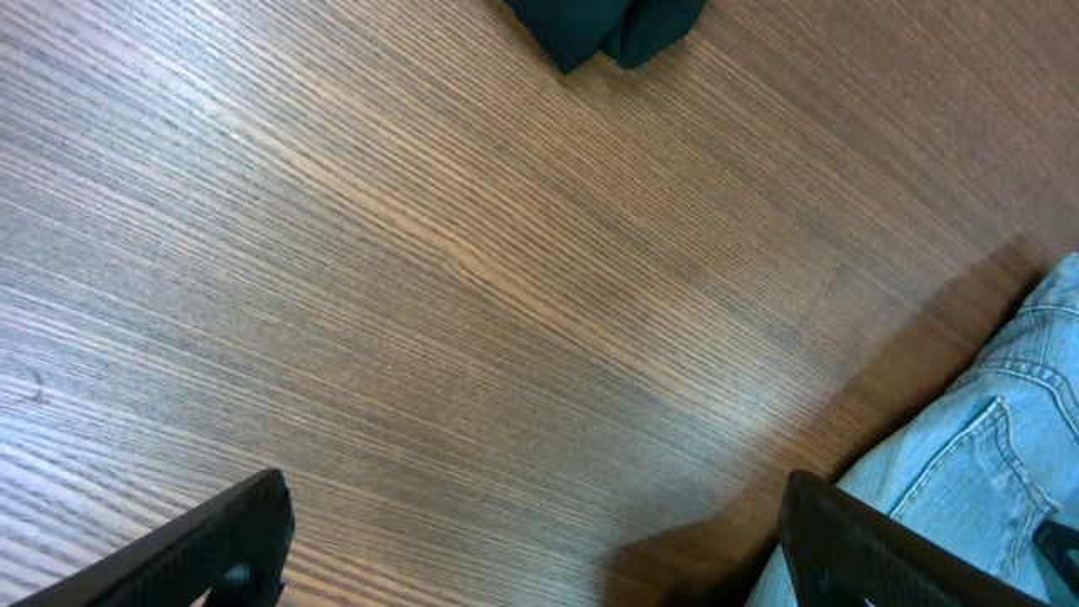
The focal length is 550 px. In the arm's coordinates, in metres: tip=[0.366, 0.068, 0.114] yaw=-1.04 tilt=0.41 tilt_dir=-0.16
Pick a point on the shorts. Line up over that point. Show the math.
Shorts: at (995, 440)
Going straight down, the gripper lands at: (452, 343)
Offset right in the image ~ 0.273 m
Offset up in the image ~ -0.060 m
Image right, in the arm's axes = (cos(yaw), sin(yaw)) = (cos(-1.04), sin(-1.04)) = (0.506, -0.862)
Image up, in the arm's axes = (-sin(yaw), cos(yaw)) = (0.862, 0.506)
Move = offset right * image right + offset up * image up = 0.273 * (0.506, -0.862) + (-0.060) * (0.862, 0.506) = (0.086, -0.266) m
New position = tip + move = (0.366, 0.068) + (0.086, -0.266) = (0.452, -0.198) m
Distance to move = sqrt(0.086**2 + (-0.266)**2) = 0.280 m
Lined up before moving (within 0.02 m)? 0.280 >= 0.02, so no
